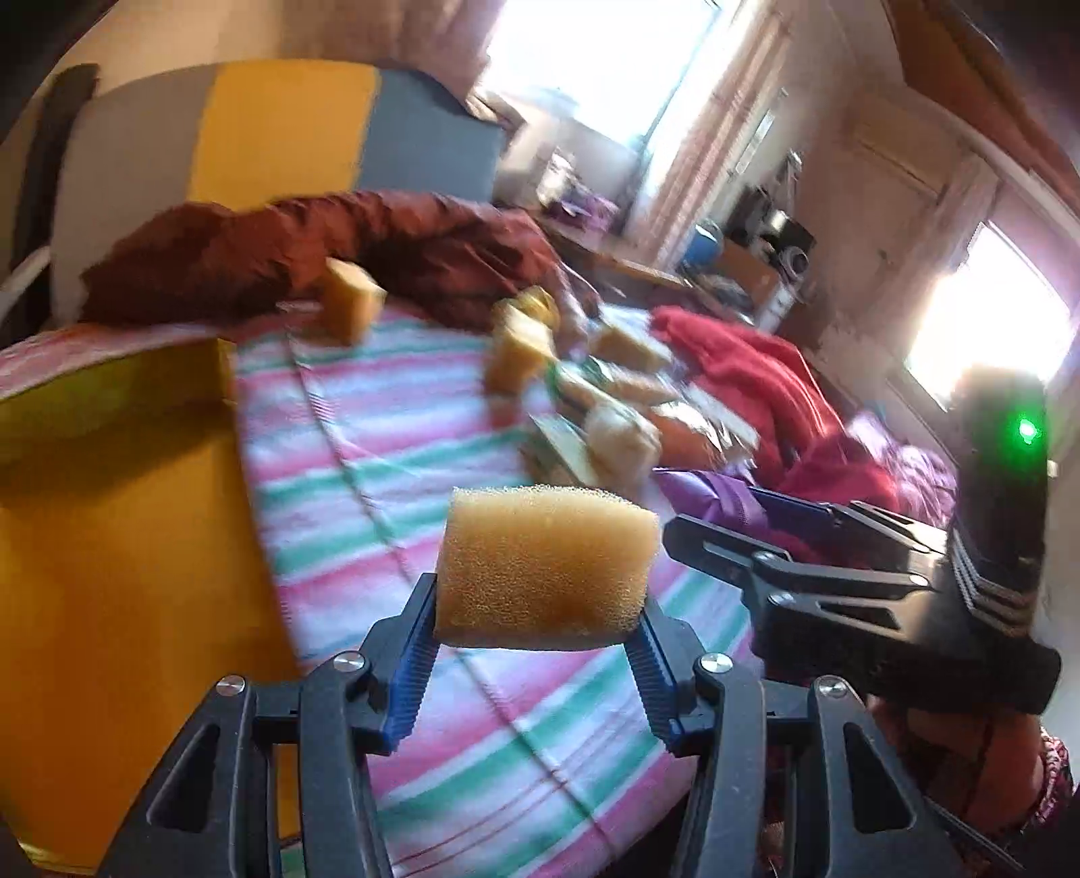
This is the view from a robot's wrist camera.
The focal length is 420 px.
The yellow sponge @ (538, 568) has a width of five centimetres.
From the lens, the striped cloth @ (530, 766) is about sixteen centimetres away.
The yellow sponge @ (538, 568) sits nine centimetres from the camera.
